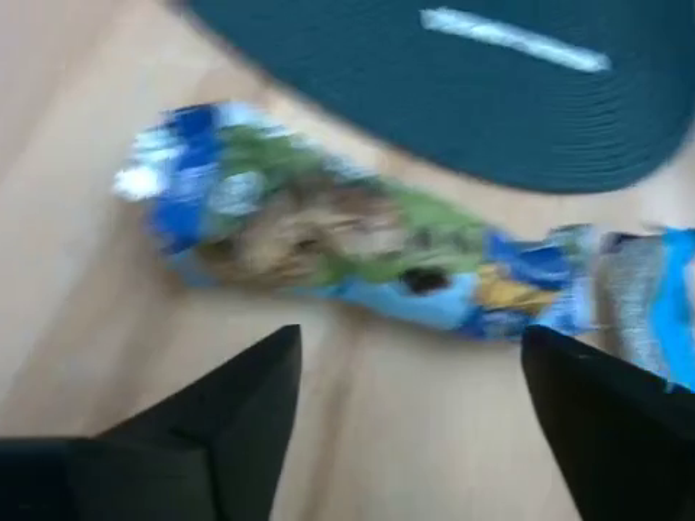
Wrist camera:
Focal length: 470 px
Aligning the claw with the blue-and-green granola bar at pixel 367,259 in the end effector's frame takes 0.011 m left and 0.022 m up.
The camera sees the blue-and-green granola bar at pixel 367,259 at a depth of 0.097 m.
